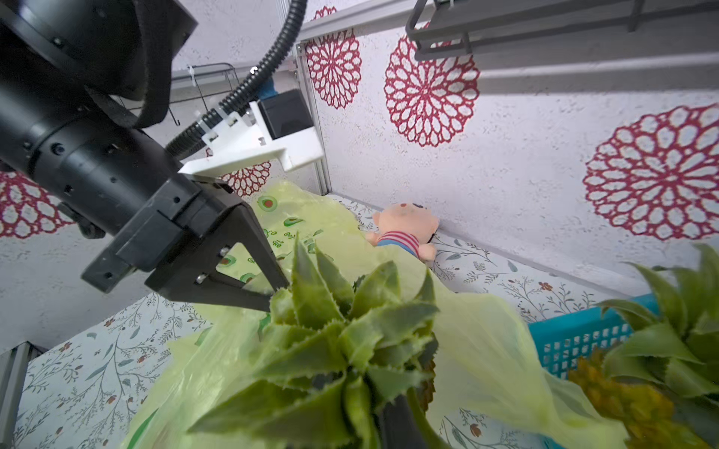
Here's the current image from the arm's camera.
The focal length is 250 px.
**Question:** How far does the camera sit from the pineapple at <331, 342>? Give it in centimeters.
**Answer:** 6.8 centimeters

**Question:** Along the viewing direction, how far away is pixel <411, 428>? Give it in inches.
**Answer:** 2.4 inches

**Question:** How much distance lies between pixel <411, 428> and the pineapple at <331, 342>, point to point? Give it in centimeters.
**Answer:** 2.7 centimeters

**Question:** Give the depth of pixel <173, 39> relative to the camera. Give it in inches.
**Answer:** 5.3 inches

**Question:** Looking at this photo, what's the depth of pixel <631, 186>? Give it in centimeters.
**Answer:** 35.8 centimeters

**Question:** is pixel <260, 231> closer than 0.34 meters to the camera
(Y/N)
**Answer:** Y

